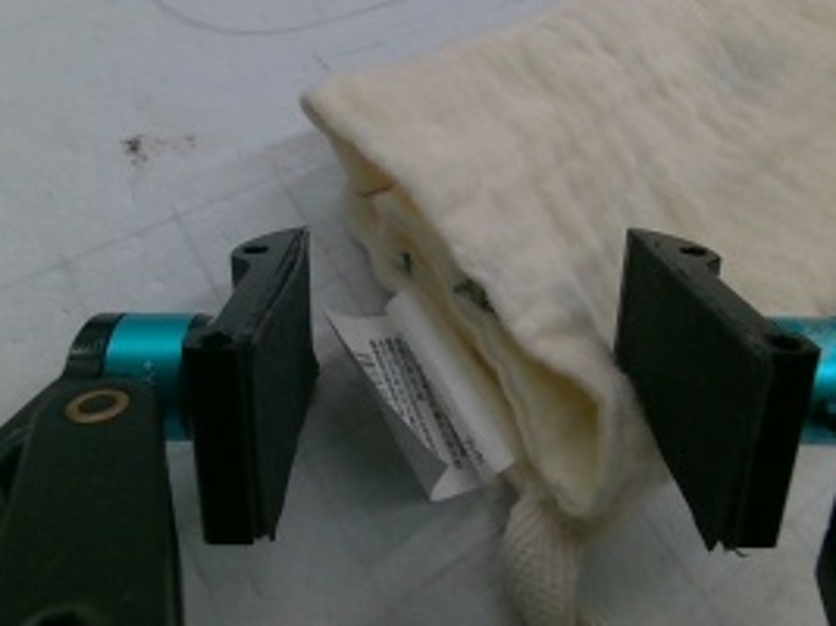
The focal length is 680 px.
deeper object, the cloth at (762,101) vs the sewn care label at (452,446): cloth
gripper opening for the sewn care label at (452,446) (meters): 0.012
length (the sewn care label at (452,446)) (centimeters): 2.6
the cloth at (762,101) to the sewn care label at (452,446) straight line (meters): 0.103
